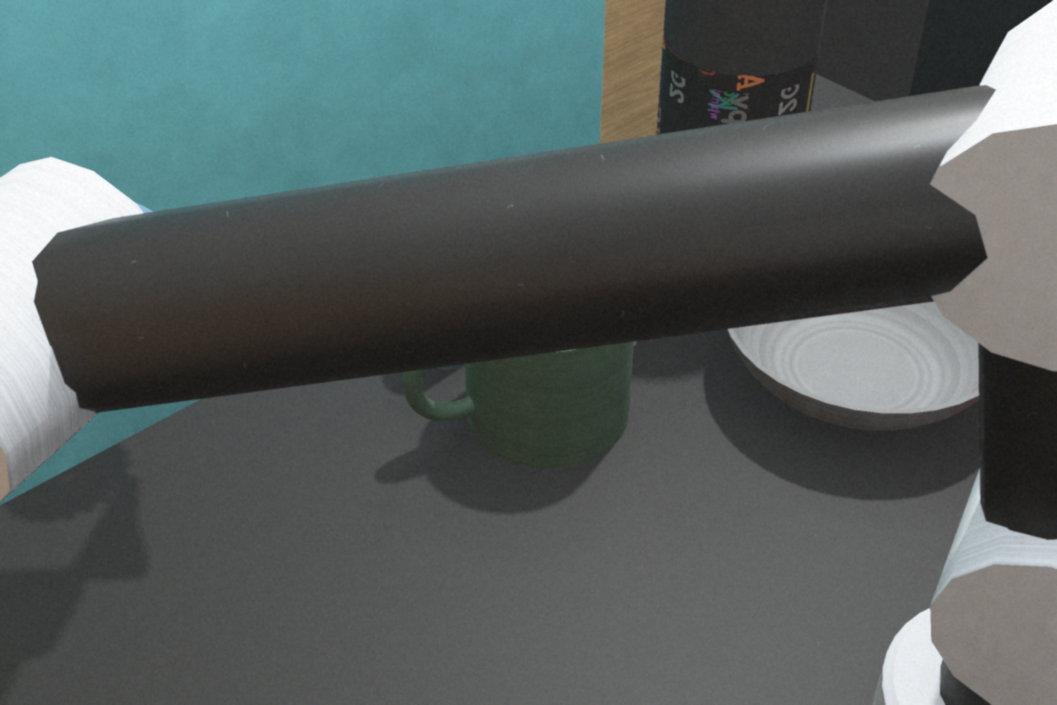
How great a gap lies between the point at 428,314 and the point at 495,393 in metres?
0.281

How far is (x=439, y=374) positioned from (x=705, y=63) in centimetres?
22.9

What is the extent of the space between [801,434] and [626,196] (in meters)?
0.363

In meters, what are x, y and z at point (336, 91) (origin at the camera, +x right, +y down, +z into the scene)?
(-0.148, -0.202, 1.032)

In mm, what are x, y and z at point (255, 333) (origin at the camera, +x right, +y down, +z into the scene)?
(-85, -6, 418)

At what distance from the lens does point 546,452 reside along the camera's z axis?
0.705m

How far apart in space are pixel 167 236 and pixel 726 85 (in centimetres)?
38.7

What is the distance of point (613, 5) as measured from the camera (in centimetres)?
198.7

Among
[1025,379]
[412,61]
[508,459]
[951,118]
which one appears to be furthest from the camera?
[412,61]

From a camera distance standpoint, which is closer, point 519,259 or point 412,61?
point 519,259

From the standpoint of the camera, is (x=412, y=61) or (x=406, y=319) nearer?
(x=406, y=319)

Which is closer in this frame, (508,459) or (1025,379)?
(1025,379)

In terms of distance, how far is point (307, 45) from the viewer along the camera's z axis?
99.1 cm

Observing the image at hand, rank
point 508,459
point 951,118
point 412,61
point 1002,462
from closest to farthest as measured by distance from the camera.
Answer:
point 951,118 < point 1002,462 < point 508,459 < point 412,61

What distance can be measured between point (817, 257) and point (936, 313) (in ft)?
1.361

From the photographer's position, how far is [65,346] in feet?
1.390

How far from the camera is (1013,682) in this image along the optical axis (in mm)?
494

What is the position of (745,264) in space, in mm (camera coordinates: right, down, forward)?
(65, -26, 398)

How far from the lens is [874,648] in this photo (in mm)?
624

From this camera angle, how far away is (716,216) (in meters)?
0.396

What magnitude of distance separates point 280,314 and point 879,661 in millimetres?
351

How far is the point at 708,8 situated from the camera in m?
0.701

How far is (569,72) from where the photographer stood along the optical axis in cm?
120.7
